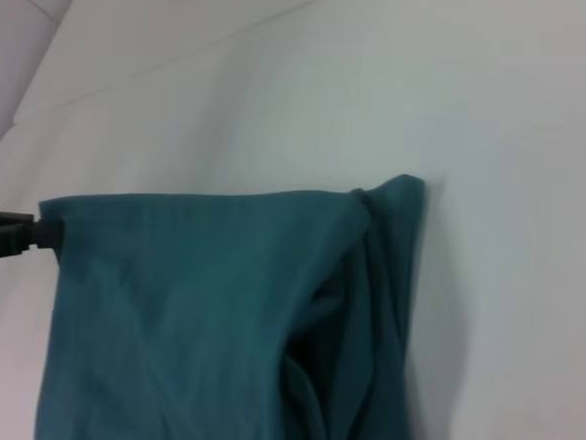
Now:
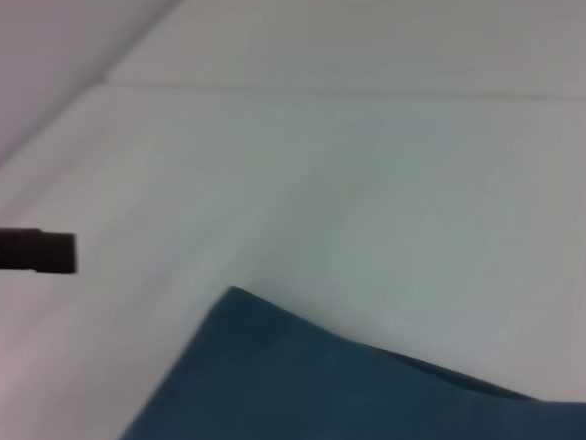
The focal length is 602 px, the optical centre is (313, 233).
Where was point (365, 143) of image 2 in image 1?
[202, 87]
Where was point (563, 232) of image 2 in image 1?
[322, 92]
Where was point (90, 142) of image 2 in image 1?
[14, 175]
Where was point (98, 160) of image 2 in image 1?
[25, 185]
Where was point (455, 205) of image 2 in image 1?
[262, 103]
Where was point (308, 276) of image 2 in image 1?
[183, 193]
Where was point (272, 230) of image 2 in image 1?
[155, 175]
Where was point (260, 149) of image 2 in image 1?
[135, 123]
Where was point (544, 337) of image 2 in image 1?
[318, 160]
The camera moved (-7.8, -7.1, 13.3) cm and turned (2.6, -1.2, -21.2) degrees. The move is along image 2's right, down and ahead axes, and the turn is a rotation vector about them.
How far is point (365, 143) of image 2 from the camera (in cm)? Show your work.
Match in image 1: (202, 87)
Lens distortion: small
Corrected for the turn = (202, 87) rotated by (-2.6, 1.2, 21.2) degrees = (270, 88)
Parallax in x = 270 - 365 = -95 px
Pixels from centre = 270 - 313 = -43 px
Depth = (focal length * move right - pixels from centre * move ahead) / parallax = (602 * (-7.8) - (-43) * 13.3) / (-95) = (-4695.6 - (-571.9)) / (-95) = -4123.7 / (-95) = 43.4 cm
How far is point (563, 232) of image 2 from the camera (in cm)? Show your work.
Match in image 1: (322, 92)
Lens distortion: small
Corrected for the turn = (322, 92) rotated by (-2.6, 1.2, 21.2) degrees = (379, 135)
Parallax in x = 379 - 563 = -184 px
Pixels from centre = 379 - 313 = 66 px
Depth = (focal length * move right - pixels from centre * move ahead) / parallax = (602 * (-7.8) - 66 * 13.3) / (-184) = (-4695.6 - 877.8) / (-184) = -5573.4 / (-184) = 30.3 cm
